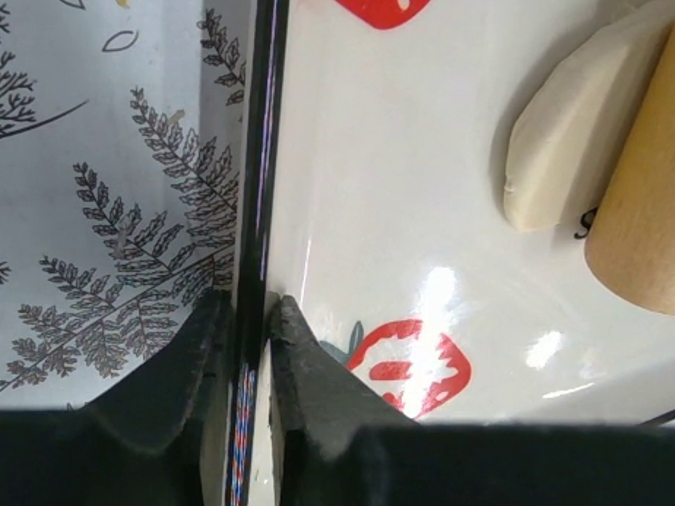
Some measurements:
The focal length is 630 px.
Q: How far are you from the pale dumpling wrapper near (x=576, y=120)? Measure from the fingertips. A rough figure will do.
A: 97 mm.
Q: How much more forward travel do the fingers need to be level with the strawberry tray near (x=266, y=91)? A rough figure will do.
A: 20 mm.
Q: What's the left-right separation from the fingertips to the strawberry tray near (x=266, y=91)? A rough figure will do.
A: Right by 4 mm.
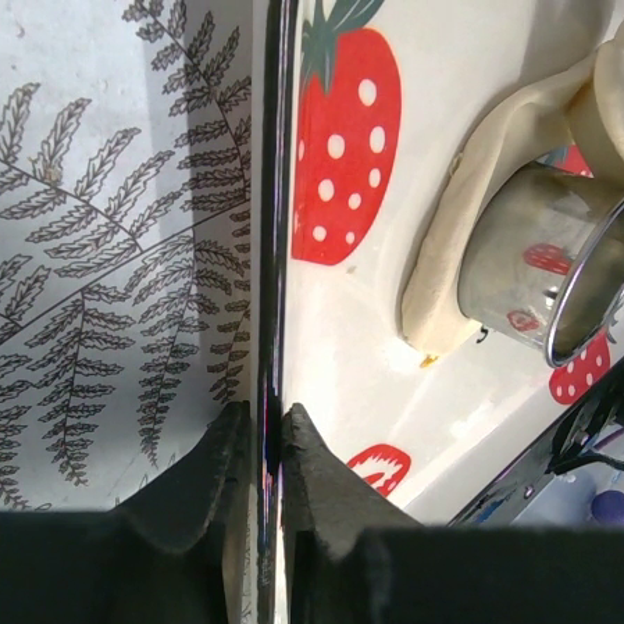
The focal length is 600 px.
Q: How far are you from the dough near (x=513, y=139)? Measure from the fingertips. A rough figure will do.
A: 105 mm.
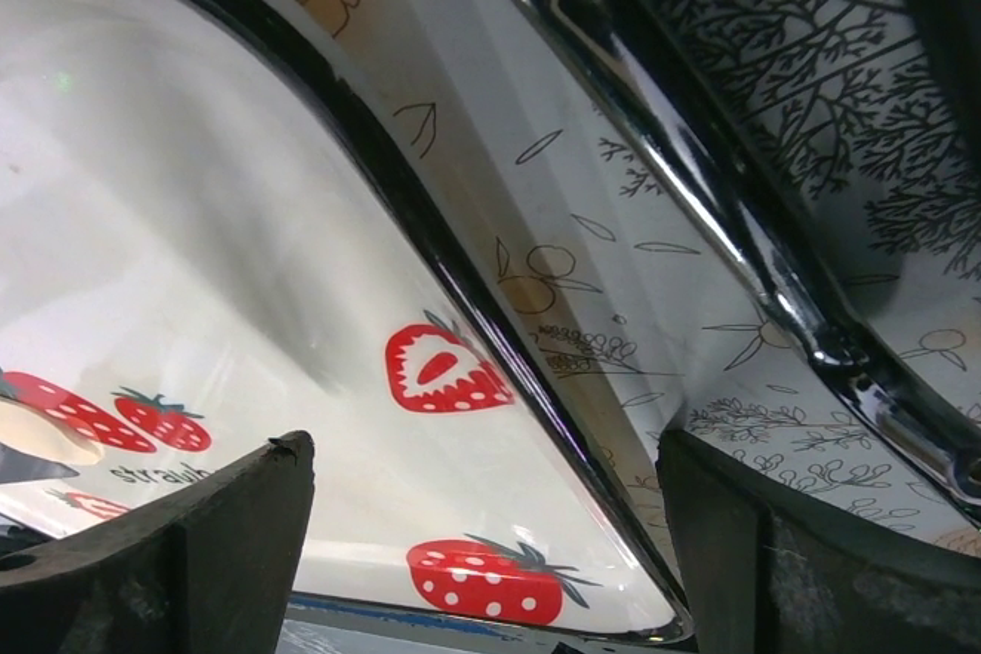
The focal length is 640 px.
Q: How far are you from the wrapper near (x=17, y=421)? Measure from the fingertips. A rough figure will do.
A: 200 mm.
